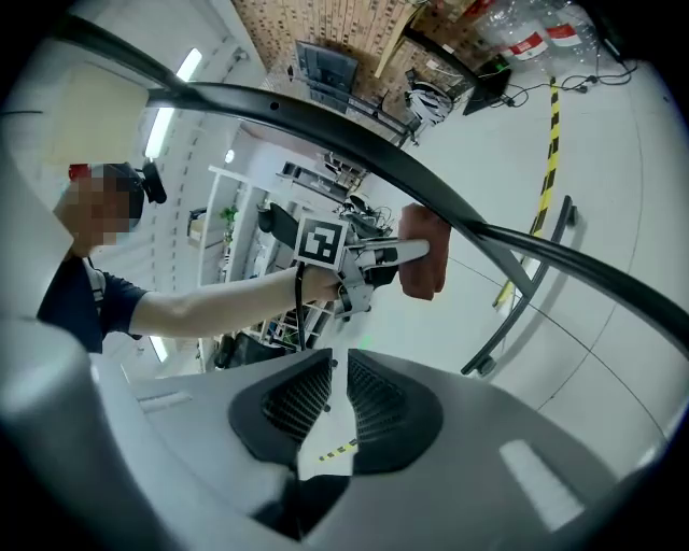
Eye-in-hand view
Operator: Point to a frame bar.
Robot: 355,141
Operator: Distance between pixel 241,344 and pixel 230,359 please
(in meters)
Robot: 0.22
